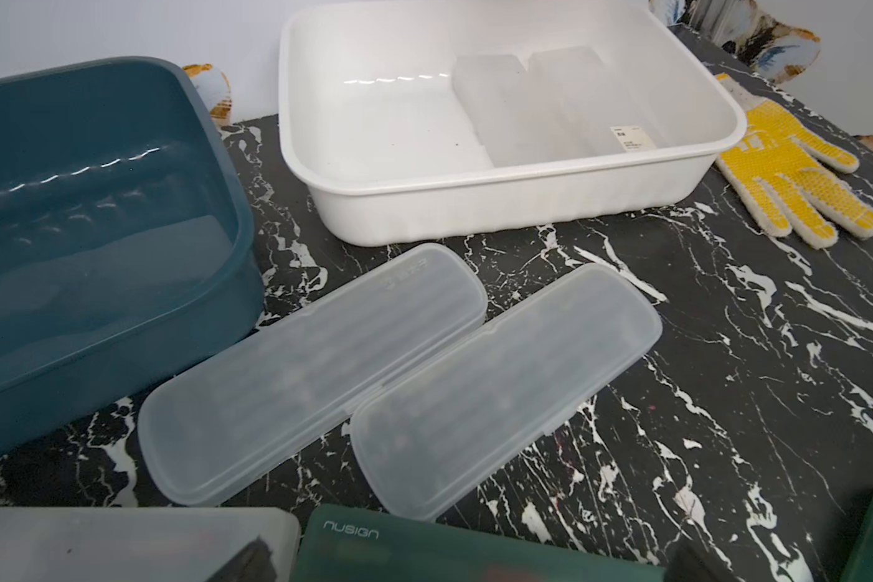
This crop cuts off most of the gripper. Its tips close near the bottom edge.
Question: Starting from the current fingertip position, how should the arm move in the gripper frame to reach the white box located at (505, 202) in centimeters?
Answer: Right 2.1cm; up 2.7cm; forward 23.9cm

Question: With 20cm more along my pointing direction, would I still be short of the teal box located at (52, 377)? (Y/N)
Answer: N

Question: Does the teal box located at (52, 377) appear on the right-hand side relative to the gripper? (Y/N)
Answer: N

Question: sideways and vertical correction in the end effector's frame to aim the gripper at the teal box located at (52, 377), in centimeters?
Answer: Left 20.1cm; down 2.2cm

